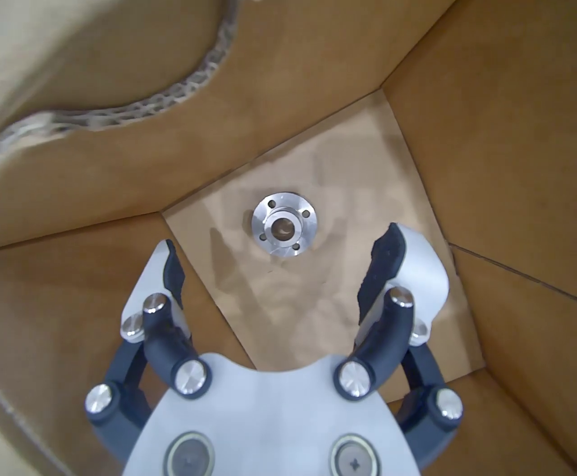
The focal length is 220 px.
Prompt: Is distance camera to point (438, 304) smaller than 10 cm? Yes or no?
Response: Yes

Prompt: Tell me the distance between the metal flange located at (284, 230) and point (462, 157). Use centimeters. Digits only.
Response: 13.4

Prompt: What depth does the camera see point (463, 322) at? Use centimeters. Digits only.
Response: 19.4

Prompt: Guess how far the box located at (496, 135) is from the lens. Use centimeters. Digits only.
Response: 9.9

